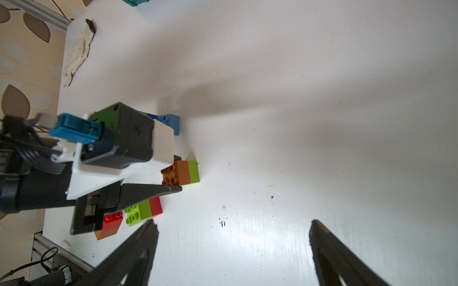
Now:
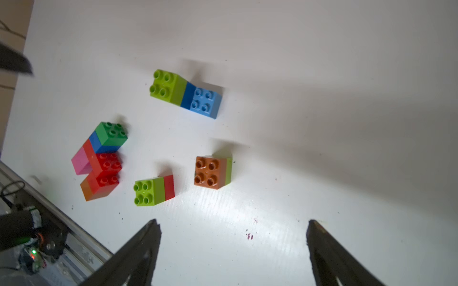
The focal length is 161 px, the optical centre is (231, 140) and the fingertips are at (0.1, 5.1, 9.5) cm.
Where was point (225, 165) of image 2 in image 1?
[185, 165]
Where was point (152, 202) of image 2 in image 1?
[138, 218]
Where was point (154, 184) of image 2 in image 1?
[139, 204]
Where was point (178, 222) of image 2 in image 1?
[168, 234]
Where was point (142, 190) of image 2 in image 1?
[131, 211]
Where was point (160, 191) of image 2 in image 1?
[146, 209]
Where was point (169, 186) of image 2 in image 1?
[156, 205]
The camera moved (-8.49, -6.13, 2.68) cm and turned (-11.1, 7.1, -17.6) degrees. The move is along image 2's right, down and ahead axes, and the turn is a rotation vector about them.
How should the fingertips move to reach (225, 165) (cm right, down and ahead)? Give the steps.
Same point in image 1: (185, 165)
Lens distortion: small
Corrected for the turn = (185, 165) rotated by (11.1, -7.1, 17.6) degrees = (162, 116)
Parallax in x = 162 − 225 = -63 px
Pixels from centre = 162 − 231 = -69 px
Depth = (focal length × move right − pixels from centre × move ahead) / parallax = (161 × (-8.49) − (-69) × 2.68) / (-63) = (-1366.89 − (-184.92)) / (-63) = -1181.97 / (-63) = 18.8 cm
Right of the camera ≈ -0.7 cm
Down from the camera ≈ 2.6 cm
From the fingertips = (right, down, depth) − fingertips = (-0.7, 2.6, 18.8) − (0.1, 5.1, 9.5) = (-0.8, -2.5, 9.3) cm
If I closed now, would that point be between the fingertips? no
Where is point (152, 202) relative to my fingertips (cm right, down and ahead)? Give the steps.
Same point in image 1: (138, 218)
Lens distortion: small
Corrected for the turn = (138, 218) rotated by (11.1, -7.1, 17.6) degrees = (100, 153)
Parallax in x = 100 − 152 = -52 px
Pixels from centre = 100 − 231 = -131 px
Depth = (focal length × move right − pixels from centre × move ahead) / parallax = (161 × (-8.49) − (-131) × 2.68) / (-52) = (-1366.89 − (-351.08)) / (-52) = -1015.81 / (-52) = 19.5 cm
Right of the camera ≈ -9.7 cm
Down from the camera ≈ 7.0 cm
From the fingertips = (right, down, depth) − fingertips = (-9.7, 7.0, 19.5) − (0.1, 5.1, 9.5) = (-9.8, 1.9, 10.0) cm
If I closed now, would that point be between the fingertips? no
